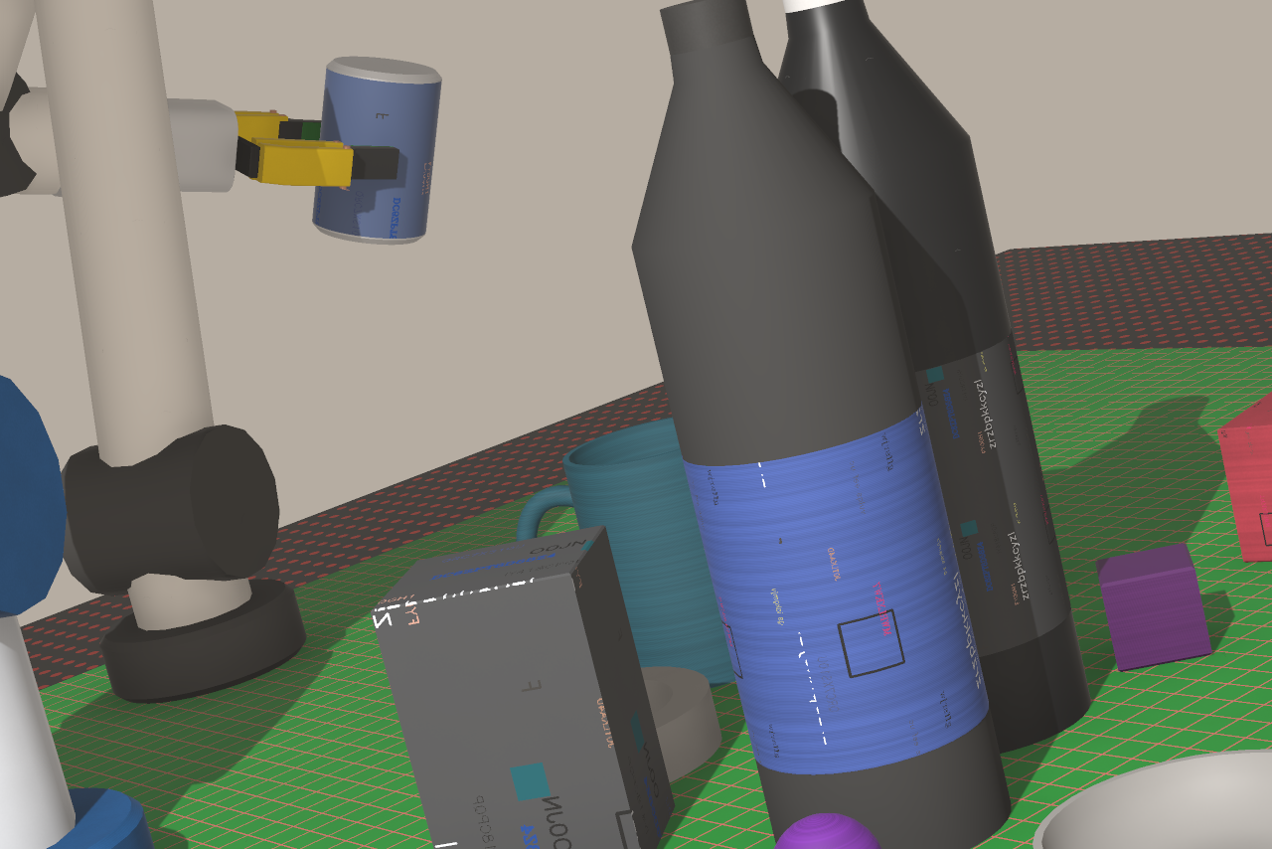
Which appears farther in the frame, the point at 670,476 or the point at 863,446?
the point at 670,476

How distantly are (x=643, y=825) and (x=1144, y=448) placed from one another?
53.7 cm

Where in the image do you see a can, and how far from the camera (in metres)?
(380, 118), 1.627 metres

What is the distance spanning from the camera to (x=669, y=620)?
3.851ft

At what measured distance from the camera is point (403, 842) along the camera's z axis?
1.072 meters

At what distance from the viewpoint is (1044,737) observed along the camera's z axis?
1.009 meters

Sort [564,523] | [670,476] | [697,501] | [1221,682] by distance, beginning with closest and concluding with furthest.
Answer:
[697,501]
[1221,682]
[670,476]
[564,523]

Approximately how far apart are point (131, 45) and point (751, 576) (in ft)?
2.100

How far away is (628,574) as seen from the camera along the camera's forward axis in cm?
117.6

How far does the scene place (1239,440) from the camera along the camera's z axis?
1154 mm

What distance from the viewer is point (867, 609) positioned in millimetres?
894

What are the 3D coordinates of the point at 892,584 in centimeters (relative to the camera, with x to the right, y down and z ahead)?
(8.9, 5.5, 89.6)

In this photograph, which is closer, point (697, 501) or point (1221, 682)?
point (697, 501)

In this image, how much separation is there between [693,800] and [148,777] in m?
0.340

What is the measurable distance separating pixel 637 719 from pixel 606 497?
7.37 inches

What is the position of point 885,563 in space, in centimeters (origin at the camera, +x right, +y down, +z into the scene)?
(8.7, 4.8, 89.4)

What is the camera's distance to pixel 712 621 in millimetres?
1174

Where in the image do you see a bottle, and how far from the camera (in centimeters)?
(810, 456), 88.3 centimeters

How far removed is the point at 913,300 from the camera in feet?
3.187
